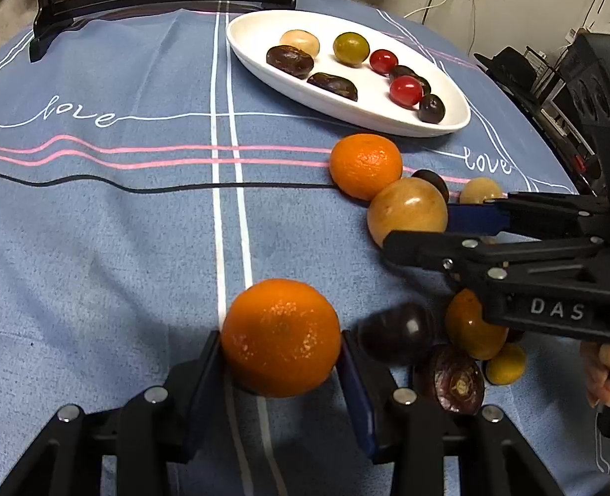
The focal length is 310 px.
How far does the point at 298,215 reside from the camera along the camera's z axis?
171 millimetres

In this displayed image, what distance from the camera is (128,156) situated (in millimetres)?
160

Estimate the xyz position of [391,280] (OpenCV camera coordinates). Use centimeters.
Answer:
(4.9, 1.8, 16.6)

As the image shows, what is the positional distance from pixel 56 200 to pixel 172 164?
0.074 m

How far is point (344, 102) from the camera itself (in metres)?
0.187

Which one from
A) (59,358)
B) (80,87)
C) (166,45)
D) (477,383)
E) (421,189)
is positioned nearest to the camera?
(59,358)

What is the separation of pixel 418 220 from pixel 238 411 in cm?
12.6

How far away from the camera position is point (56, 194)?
0.425ft

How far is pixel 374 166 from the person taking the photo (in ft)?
0.549

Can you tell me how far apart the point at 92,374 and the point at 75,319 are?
0.025 meters

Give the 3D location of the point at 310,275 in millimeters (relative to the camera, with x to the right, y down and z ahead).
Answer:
(3, 14, 155)

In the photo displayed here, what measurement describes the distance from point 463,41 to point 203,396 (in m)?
1.490

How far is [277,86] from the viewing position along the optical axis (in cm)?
20.4

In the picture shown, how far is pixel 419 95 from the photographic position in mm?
253

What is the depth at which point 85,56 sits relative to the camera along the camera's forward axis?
0.210m

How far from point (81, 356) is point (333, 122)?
22.8 centimetres

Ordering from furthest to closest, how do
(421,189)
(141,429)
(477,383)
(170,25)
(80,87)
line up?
1. (170,25)
2. (80,87)
3. (421,189)
4. (477,383)
5. (141,429)

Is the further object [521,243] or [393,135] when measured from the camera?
[393,135]

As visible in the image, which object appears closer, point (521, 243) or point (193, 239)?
point (521, 243)

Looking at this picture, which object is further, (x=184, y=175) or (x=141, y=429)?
(x=184, y=175)

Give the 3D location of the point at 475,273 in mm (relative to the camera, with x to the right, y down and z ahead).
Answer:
(67, 9, 106)

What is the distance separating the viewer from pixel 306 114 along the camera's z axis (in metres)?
0.225

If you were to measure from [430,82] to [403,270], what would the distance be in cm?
27.0
